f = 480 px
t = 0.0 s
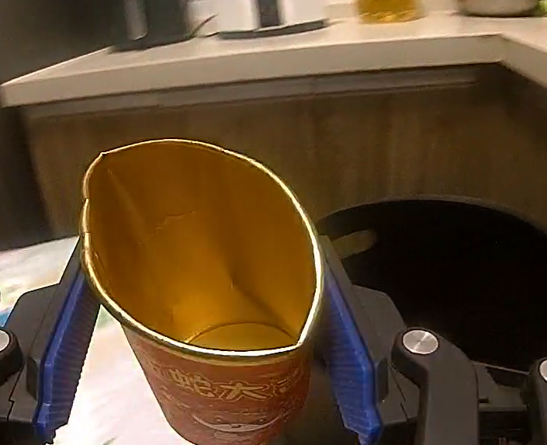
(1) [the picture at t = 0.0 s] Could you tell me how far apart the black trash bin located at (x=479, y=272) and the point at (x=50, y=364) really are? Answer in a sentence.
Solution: The distance of the black trash bin located at (x=479, y=272) from the point at (x=50, y=364) is about 38.7 centimetres.
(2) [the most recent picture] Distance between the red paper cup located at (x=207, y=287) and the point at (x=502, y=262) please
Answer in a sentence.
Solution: The red paper cup located at (x=207, y=287) and the point at (x=502, y=262) are 30.3 centimetres apart.
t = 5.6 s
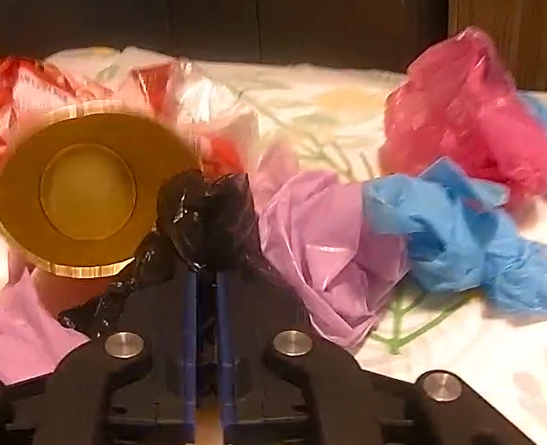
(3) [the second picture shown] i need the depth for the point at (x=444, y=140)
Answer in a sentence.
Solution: From the lens, the point at (x=444, y=140) is about 22.5 centimetres away.
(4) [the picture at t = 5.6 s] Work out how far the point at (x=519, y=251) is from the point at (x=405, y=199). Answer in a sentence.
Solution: The point at (x=405, y=199) lies at a distance from the point at (x=519, y=251) of about 5.7 centimetres.
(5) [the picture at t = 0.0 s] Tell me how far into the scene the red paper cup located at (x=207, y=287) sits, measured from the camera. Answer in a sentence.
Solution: The distance between the lens and the red paper cup located at (x=207, y=287) is 15.9 centimetres.
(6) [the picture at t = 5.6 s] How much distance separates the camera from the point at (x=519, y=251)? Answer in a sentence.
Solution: The distance from the camera to the point at (x=519, y=251) is 18.4 centimetres.
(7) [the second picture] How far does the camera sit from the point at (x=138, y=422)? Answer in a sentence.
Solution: The point at (x=138, y=422) appears at a camera distance of 7.1 centimetres.
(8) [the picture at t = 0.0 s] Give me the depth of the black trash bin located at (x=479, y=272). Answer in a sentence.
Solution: In camera coordinates, the black trash bin located at (x=479, y=272) has a depth of 39.5 centimetres.
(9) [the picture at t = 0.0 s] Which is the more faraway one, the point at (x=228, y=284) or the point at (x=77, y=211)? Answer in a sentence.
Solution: Seen from the camera, of the point at (x=228, y=284) and the point at (x=77, y=211) the further one is the point at (x=77, y=211).
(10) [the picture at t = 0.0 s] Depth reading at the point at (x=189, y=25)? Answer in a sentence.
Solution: From the lens, the point at (x=189, y=25) is about 119.7 centimetres away.
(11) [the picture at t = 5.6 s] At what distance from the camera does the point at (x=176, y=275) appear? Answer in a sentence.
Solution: The point at (x=176, y=275) appears at a camera distance of 10.9 centimetres.
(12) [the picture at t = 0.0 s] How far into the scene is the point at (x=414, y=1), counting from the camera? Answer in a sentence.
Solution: The camera is separated from the point at (x=414, y=1) by 102.2 centimetres.
